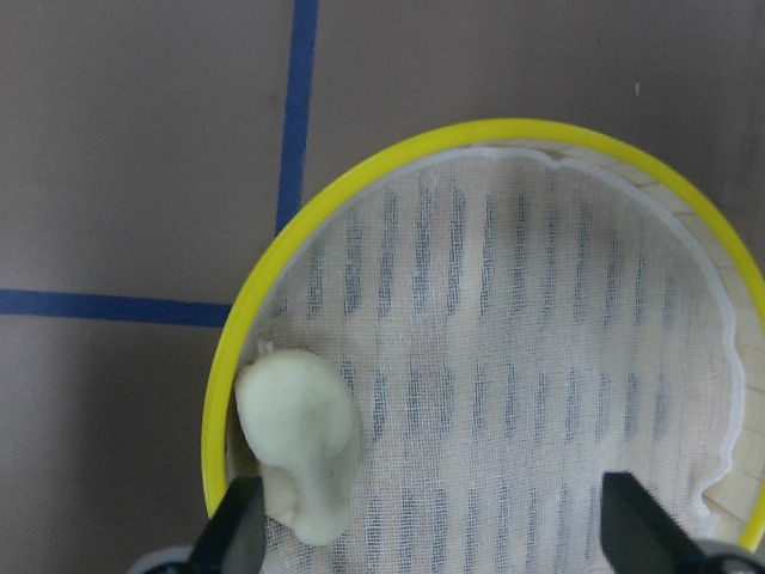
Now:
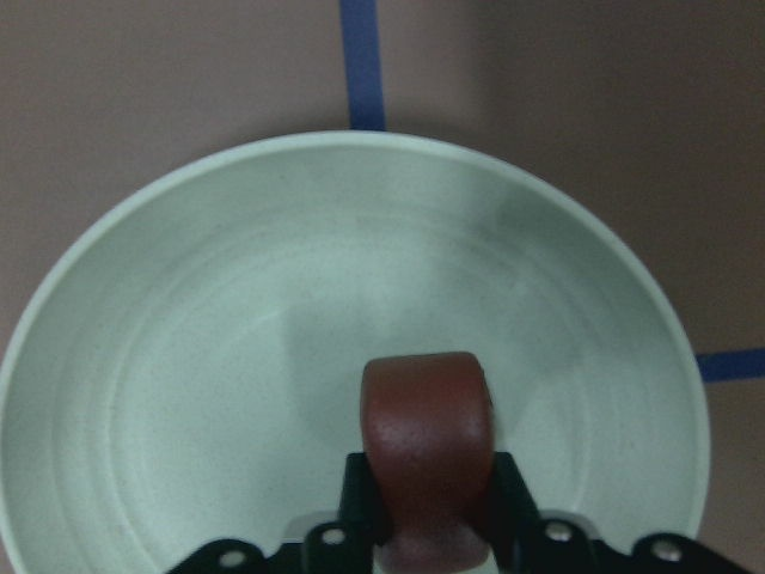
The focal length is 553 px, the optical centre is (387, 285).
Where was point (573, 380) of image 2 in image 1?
out of view
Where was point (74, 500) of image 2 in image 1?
out of view
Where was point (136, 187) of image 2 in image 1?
out of view
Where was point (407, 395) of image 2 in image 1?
out of view
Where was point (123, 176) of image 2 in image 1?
out of view
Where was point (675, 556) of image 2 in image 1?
on the gripper
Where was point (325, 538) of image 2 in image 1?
on the gripper
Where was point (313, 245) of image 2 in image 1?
out of view
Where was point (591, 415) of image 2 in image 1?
out of view
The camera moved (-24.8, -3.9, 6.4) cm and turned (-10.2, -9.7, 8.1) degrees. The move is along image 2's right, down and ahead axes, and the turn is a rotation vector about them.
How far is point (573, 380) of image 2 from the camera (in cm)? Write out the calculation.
Same point in image 1: out of view, so can't triangulate
Depth ≈ 16.9 cm
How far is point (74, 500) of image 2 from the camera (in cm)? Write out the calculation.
Same point in image 1: out of view, so can't triangulate
Depth ≈ 16.6 cm
